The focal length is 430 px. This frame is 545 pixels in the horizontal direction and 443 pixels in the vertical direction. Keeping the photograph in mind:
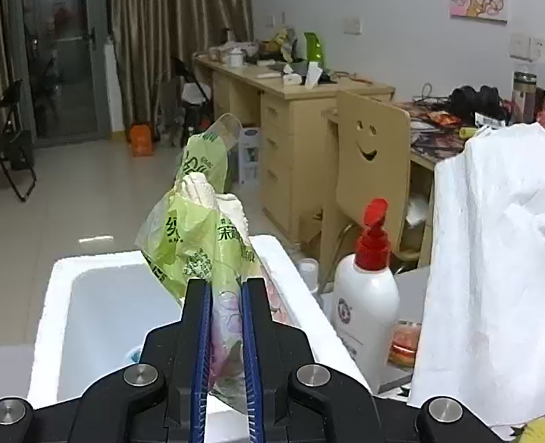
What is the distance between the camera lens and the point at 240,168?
263.4cm

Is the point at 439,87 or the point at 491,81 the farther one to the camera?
the point at 439,87

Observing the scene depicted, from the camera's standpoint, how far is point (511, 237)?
13.1 centimetres

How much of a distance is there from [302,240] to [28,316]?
1284 mm

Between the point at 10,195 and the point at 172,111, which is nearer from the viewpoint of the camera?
the point at 10,195

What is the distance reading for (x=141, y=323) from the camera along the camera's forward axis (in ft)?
1.052

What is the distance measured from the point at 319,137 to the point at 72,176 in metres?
1.913

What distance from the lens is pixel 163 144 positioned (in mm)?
3465

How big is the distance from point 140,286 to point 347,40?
7.403 ft

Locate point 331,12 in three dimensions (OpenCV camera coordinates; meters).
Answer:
(0.372, -1.212, 2.300)

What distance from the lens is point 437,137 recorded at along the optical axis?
3.824ft

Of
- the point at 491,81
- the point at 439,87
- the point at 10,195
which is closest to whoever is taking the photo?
the point at 491,81

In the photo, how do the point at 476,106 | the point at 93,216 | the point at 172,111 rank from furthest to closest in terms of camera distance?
the point at 172,111 > the point at 93,216 > the point at 476,106

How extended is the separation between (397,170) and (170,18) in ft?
9.604

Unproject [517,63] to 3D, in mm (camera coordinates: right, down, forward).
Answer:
(873, -520, 1256)

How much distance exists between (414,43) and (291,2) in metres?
1.336

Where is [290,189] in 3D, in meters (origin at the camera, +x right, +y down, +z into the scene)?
(0.082, -0.147, 1.972)

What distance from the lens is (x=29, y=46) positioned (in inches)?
120.37

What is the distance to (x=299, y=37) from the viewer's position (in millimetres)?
2747

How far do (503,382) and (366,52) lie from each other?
2226mm

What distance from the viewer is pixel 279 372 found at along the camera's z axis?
8.6 cm

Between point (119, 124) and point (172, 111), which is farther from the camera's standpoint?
point (119, 124)

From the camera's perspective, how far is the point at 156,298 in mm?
317
